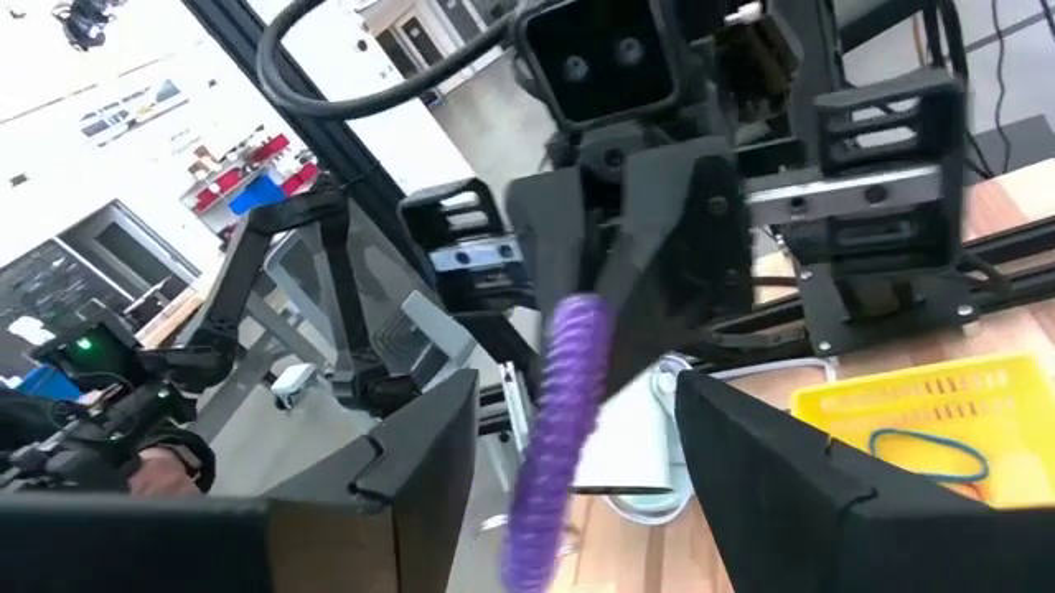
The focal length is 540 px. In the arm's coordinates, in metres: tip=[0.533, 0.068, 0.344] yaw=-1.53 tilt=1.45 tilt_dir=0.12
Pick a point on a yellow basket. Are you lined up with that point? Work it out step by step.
Yellow basket: at (973, 401)
Going straight down, the gripper lands at: (586, 398)
Offset right in the image ≈ 0.159 m
Offset up in the image ≈ 0.208 m
Image right, in the arm's axes = (cos(yaw), sin(yaw)) = (cos(-1.53), sin(-1.53)) = (0.041, -0.999)
Image up, in the arm's axes = (-sin(yaw), cos(yaw)) = (0.999, 0.041)
Move = offset right · image right + offset up · image up = 0.159 · (0.041, -0.999) + 0.208 · (0.999, 0.041) = (0.214, -0.150) m
Target = tip + move = (0.533, 0.068) + (0.214, -0.150) = (0.747, -0.082) m
Distance to move = √(0.214² + (-0.150)²) = 0.261 m
Lined up (within 0.02 m)? 0.261 ≥ 0.02, so no
